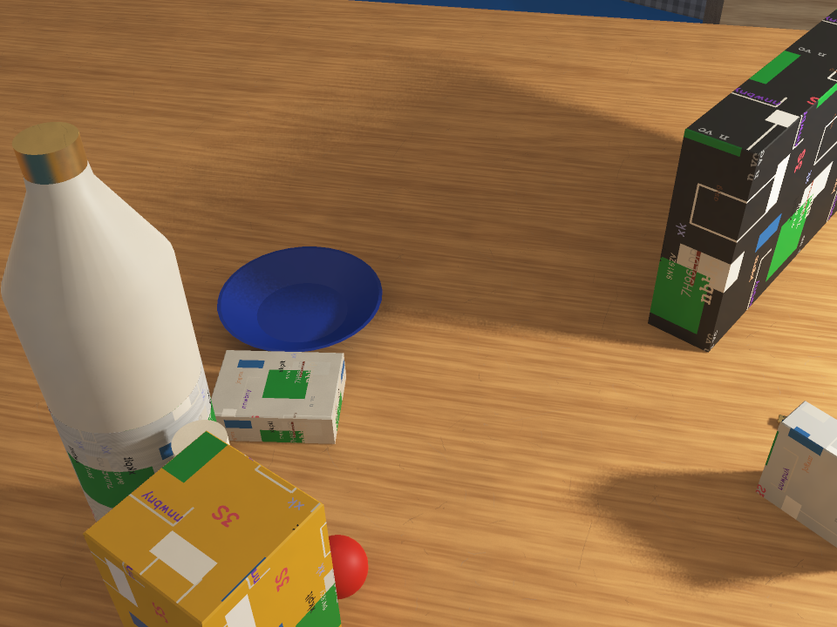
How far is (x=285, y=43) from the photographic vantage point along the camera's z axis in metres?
1.215

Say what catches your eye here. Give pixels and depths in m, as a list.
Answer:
- plate (299, 299): 0.810 m
- box (280, 395): 0.687 m

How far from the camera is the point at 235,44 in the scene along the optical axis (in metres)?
1.216

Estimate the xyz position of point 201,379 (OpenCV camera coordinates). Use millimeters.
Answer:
(-125, 38, 529)

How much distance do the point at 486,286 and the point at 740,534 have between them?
1.020 feet

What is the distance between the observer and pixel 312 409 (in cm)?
67.6

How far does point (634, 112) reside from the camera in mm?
1056

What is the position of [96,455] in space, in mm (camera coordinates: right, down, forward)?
(-179, 79, 507)

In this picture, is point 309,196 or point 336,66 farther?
point 336,66

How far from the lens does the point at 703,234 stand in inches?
27.33

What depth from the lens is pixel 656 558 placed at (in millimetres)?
606

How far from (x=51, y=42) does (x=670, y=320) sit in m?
0.929

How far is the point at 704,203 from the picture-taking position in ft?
2.228

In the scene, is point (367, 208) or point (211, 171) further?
point (211, 171)

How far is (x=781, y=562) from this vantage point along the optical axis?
602 millimetres

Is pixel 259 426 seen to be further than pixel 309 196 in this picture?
No

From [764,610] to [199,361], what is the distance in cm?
38.3

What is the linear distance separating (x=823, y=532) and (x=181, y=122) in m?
0.798
